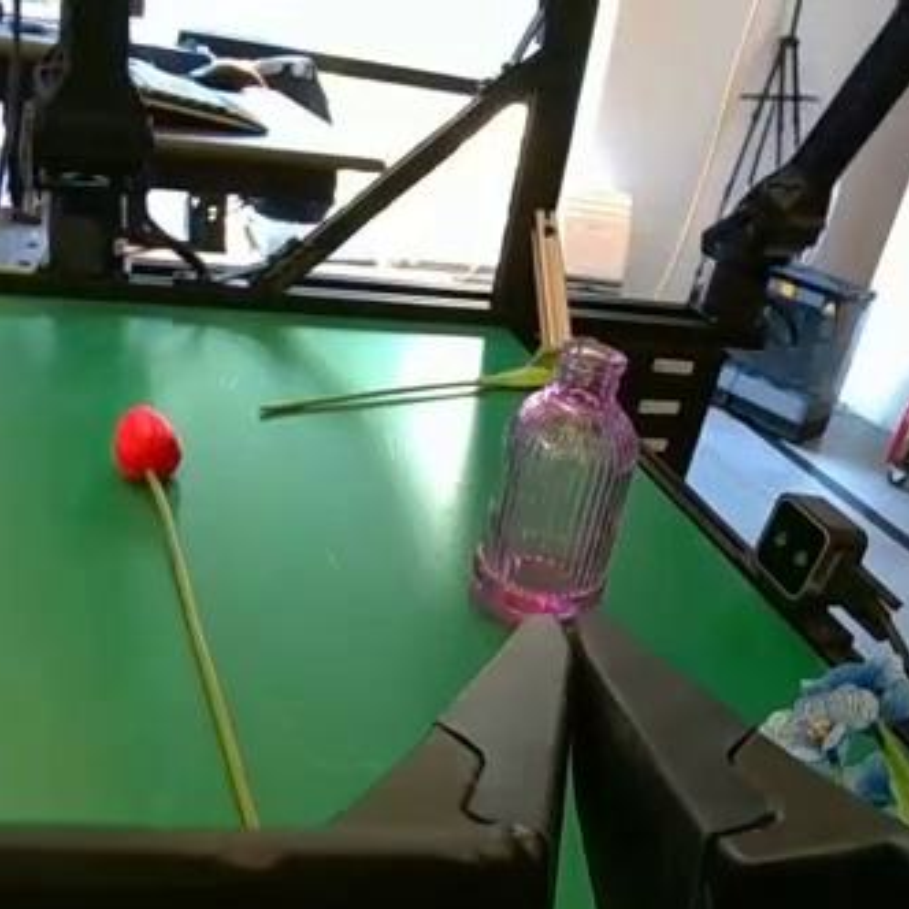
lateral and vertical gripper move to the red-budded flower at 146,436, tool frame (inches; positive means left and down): [+7.5, +2.8]
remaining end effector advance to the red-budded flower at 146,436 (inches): 13.8
